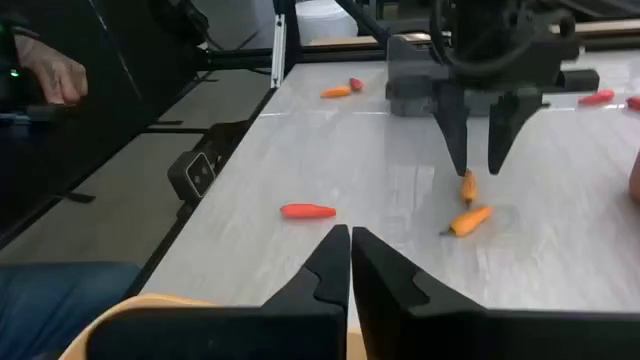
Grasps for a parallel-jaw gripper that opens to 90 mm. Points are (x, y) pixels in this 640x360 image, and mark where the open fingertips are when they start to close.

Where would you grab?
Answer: [[293, 227], [317, 203]]

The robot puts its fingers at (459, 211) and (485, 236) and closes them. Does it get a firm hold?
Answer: Yes

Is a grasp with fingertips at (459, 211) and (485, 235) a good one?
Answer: Yes

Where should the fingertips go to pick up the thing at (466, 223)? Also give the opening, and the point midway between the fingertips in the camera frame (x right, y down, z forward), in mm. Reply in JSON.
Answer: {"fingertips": [[455, 211], [486, 235]], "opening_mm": 38, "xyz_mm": [147, 41, 318]}

